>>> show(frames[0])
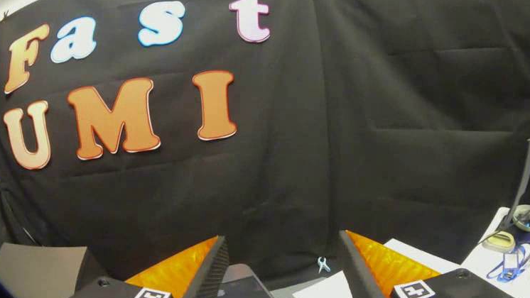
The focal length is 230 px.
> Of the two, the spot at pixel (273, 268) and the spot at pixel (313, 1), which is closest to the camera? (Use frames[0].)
the spot at pixel (313, 1)
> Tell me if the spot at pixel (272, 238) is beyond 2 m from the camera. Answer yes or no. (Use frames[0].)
no
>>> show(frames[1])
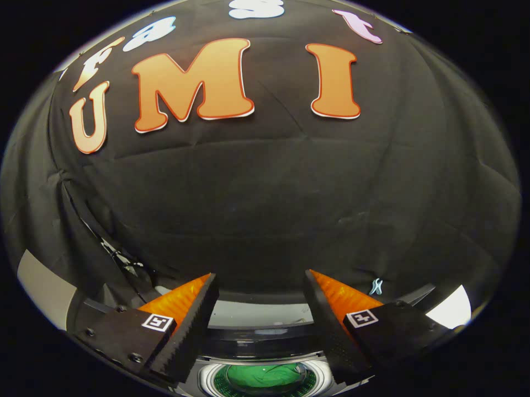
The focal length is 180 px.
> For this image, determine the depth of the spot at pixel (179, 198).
0.601 m
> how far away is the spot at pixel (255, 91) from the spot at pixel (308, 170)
0.326 m
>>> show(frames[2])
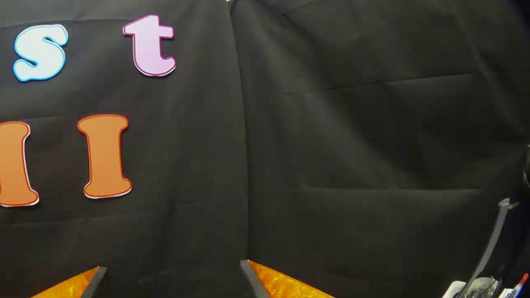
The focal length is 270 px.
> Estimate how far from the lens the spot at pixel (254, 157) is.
1.067 m
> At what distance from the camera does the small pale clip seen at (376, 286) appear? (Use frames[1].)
0.871 m
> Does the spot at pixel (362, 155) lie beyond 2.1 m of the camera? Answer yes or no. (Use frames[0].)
no
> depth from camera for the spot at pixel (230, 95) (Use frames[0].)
0.970 m
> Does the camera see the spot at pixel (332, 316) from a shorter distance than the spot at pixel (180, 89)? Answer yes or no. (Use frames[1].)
yes
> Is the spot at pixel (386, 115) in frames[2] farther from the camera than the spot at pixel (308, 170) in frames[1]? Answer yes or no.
yes
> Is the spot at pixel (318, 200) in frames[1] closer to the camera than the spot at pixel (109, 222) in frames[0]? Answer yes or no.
yes
